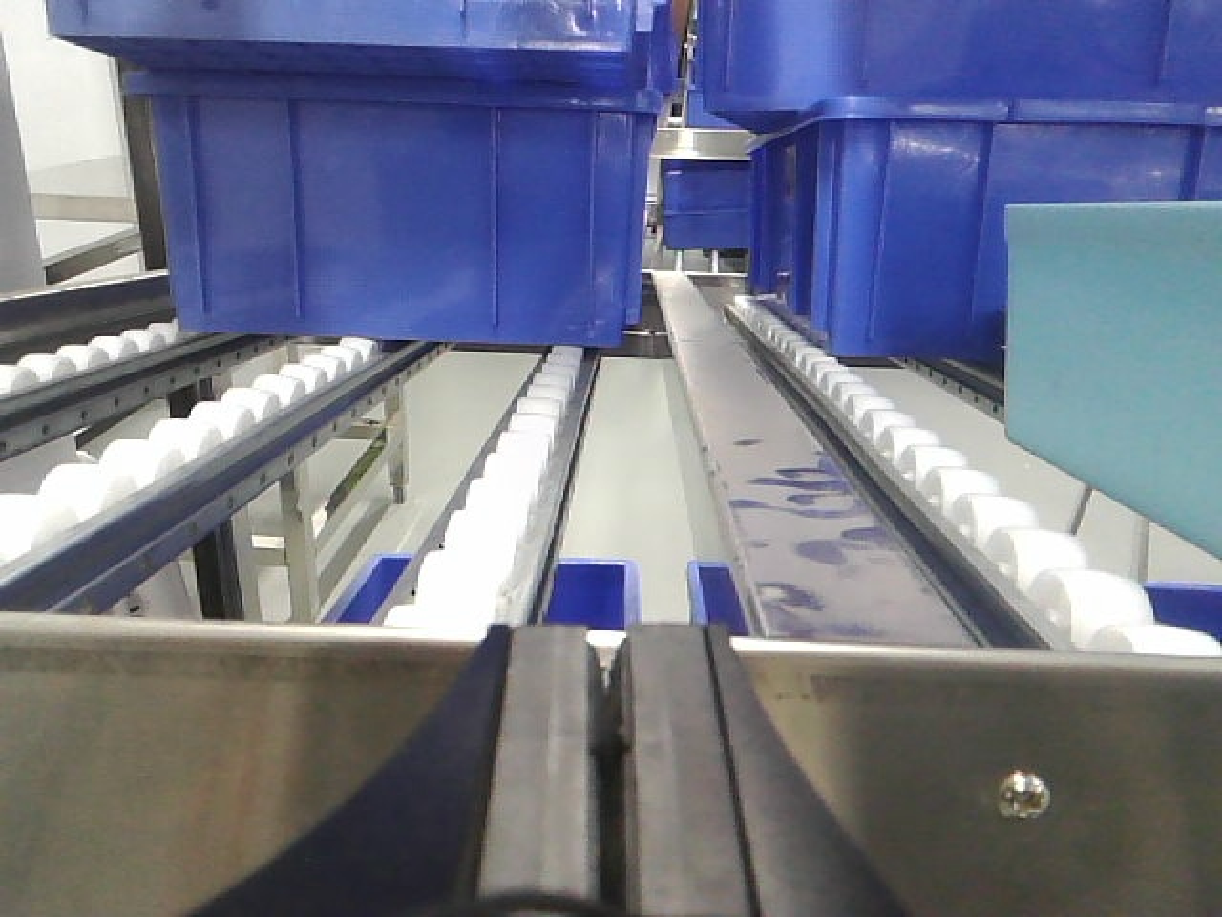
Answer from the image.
Question: How long does the royal-blue crate at column 340, row 205 measure from end to end?
(A) 33 centimeters
(B) 61 centimeters
Answer: A

Question: how wide would u say the royal-blue crate at column 340, row 205 is
(A) 10 centimeters
(B) 17 centimeters
(C) 30 centimeters
(D) 51 centimeters
Answer: B

Question: How far back from the lens is the dark blue crate at column 905, row 191?
(A) 125 centimeters
(B) 61 centimeters
(C) 528 centimeters
(D) 257 centimeters
Answer: B

